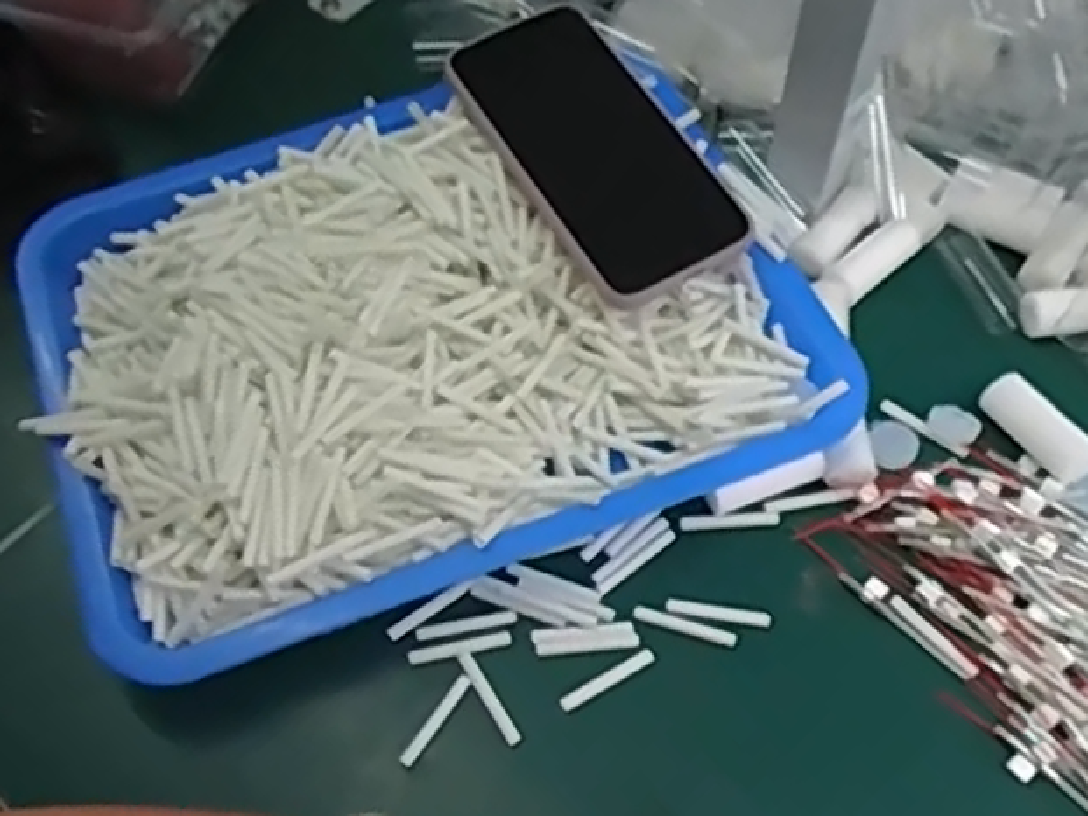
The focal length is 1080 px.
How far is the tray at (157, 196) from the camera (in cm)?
47.8
